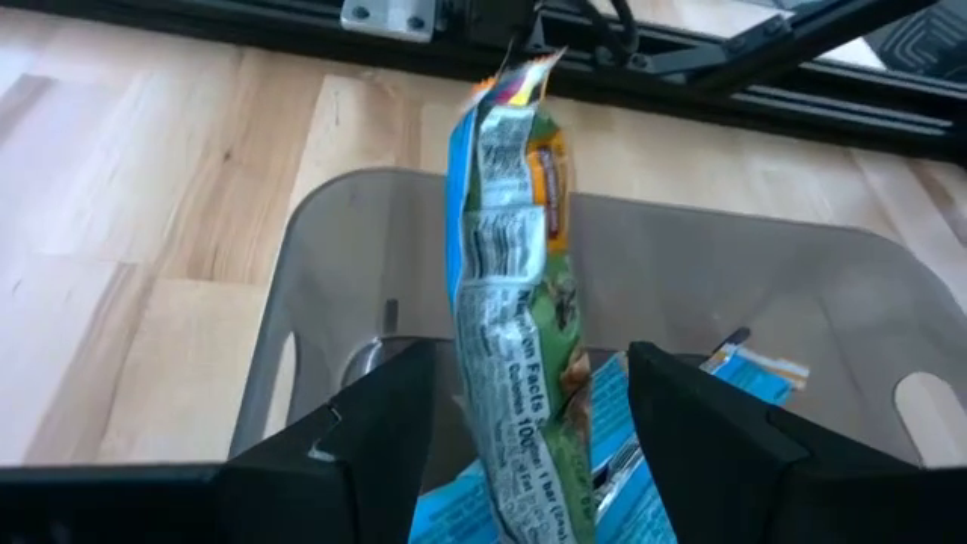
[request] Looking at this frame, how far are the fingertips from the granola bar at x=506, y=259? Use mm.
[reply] Roughly 25 millimetres
